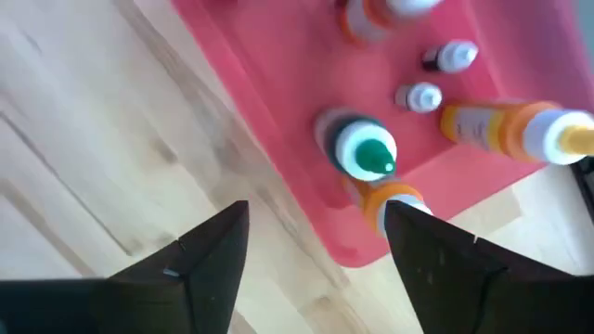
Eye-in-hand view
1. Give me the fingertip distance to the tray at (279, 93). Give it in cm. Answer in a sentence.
The distance separating the tray at (279, 93) from the fingertips is 14.3cm.
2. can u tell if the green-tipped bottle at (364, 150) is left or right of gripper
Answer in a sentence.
In the photo, the green-tipped bottle at (364, 150) is found to the right of the gripper.
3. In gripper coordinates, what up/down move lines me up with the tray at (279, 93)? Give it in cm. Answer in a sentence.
The gripper's vertical error to the tray at (279, 93), expressed in its own frame, is 2.6cm up.
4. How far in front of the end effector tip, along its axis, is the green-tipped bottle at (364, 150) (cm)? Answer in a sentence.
The axial distance from the jaws to the green-tipped bottle at (364, 150) is 3.8cm.
